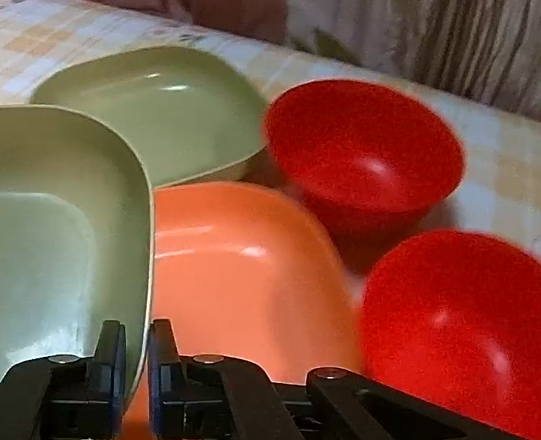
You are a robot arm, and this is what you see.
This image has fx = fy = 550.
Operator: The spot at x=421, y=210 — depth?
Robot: 0.275 metres
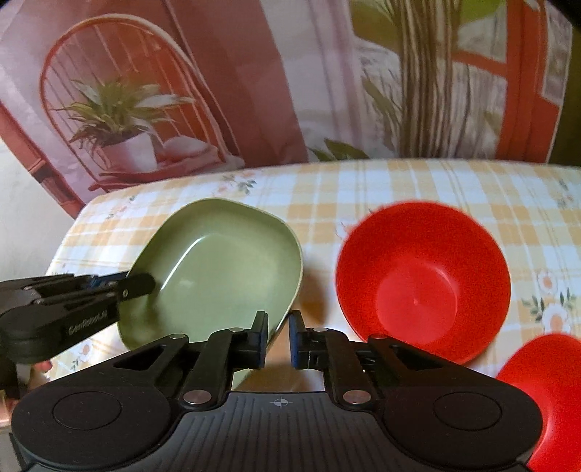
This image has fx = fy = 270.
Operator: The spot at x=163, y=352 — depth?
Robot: 0.074 metres
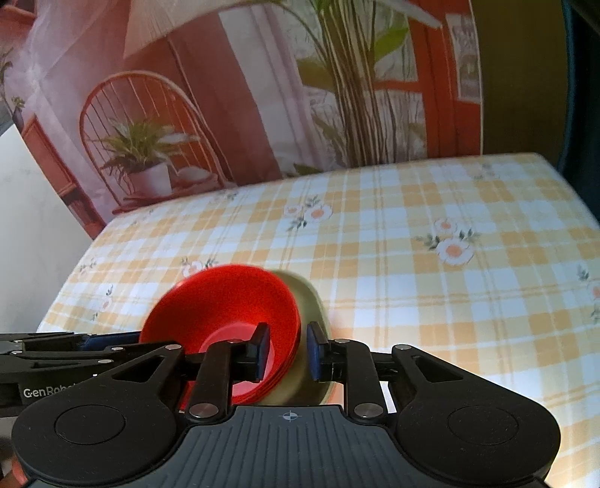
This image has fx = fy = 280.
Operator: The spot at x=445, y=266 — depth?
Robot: 0.235 metres
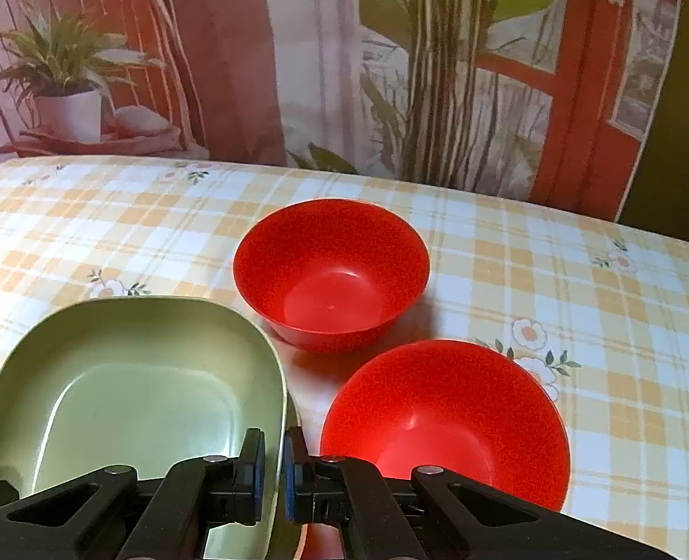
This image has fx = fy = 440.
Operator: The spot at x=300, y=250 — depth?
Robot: 0.307 metres
